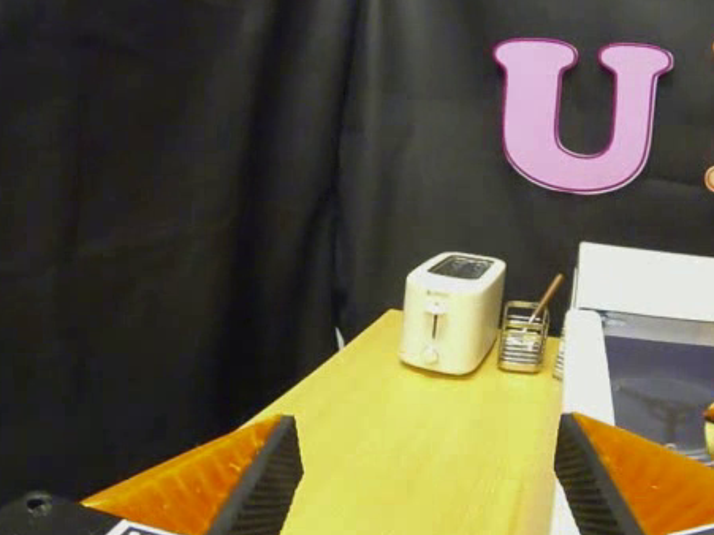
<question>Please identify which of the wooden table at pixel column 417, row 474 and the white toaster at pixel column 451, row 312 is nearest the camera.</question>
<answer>the wooden table</answer>
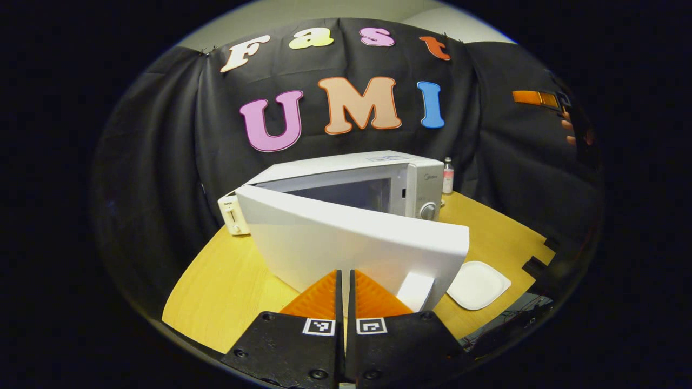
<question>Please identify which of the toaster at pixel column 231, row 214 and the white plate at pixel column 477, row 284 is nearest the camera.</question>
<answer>the white plate</answer>
